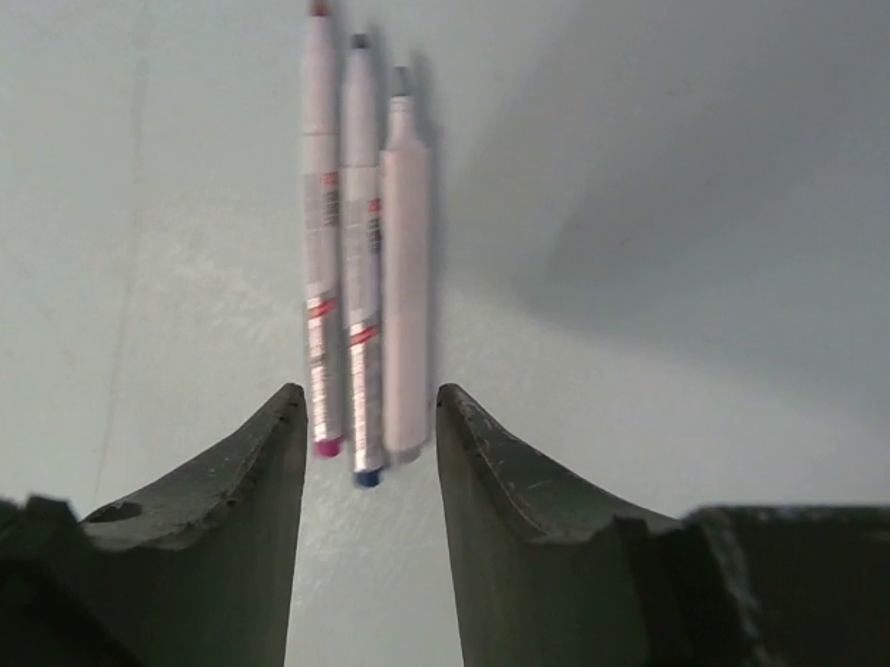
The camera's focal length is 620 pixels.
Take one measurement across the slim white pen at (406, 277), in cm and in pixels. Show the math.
Real span ≈ 11.2 cm
Opposite edges: (405, 70), (408, 459)
Span in pixels = √((408 − 405)² + (459 − 70)²) = 389 px
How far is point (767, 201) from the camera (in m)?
0.138
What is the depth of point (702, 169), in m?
0.141
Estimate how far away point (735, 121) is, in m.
0.136
